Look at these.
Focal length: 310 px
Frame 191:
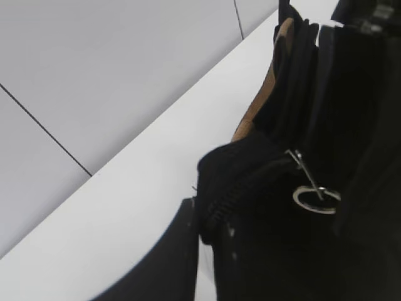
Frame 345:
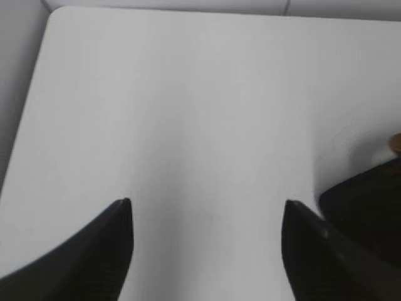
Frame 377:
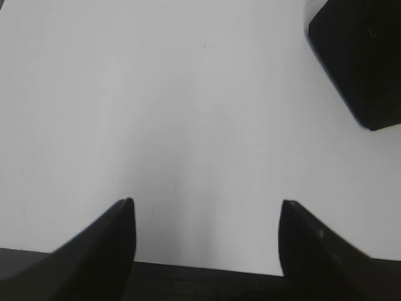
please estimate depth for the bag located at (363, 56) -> Approx. 31.0 cm
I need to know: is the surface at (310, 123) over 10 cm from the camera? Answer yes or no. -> Yes
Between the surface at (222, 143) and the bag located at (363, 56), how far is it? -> Approx. 16.5 cm
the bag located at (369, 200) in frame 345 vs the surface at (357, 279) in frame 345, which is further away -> The bag located at (369, 200) in frame 345
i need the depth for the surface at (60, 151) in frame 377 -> Approx. 32.7 cm
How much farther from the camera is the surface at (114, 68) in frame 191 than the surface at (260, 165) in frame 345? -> 7.4 cm
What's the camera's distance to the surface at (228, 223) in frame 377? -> Approx. 29.8 cm
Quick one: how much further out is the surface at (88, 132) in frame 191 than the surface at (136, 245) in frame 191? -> Approx. 13.9 cm
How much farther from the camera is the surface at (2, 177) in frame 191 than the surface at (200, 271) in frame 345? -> 8.9 cm
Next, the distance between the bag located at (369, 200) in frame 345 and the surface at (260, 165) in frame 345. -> Approx. 12.6 cm
